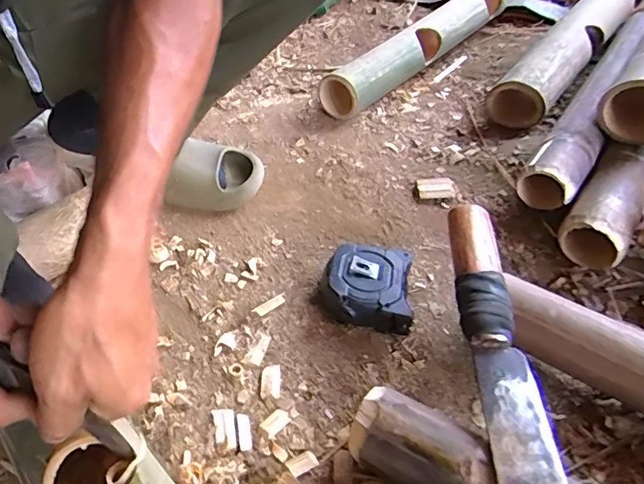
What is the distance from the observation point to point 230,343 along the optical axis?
1.463 ft

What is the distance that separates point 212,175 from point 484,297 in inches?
13.42

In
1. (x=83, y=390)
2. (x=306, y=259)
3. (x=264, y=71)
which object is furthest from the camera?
(x=264, y=71)

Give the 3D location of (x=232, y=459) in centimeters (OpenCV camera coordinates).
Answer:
(-7.3, 16.8, 38.1)

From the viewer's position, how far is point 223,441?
1.278ft

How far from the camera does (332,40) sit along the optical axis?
3.164ft

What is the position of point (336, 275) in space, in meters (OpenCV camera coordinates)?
(0.010, 0.030, 0.457)

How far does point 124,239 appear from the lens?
0.24 meters

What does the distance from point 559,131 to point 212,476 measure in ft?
1.69

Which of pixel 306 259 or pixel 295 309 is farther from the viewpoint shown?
pixel 306 259

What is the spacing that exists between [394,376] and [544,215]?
10.31 inches

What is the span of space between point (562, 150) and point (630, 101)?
0.13 m

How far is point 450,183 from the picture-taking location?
0.61 metres

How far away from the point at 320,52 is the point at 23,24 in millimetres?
674

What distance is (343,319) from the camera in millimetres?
455

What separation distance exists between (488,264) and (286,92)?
1.682ft

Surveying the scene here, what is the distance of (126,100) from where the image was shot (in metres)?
0.25

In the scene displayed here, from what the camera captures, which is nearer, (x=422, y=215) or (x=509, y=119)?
(x=422, y=215)

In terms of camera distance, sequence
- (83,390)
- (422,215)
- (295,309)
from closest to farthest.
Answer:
(83,390) < (295,309) < (422,215)

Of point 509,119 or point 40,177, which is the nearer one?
point 40,177

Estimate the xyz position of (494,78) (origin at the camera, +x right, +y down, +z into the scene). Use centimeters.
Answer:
(27.4, -26.9, 79.6)

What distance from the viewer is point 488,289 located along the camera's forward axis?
1.281 ft

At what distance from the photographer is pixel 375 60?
0.70 m
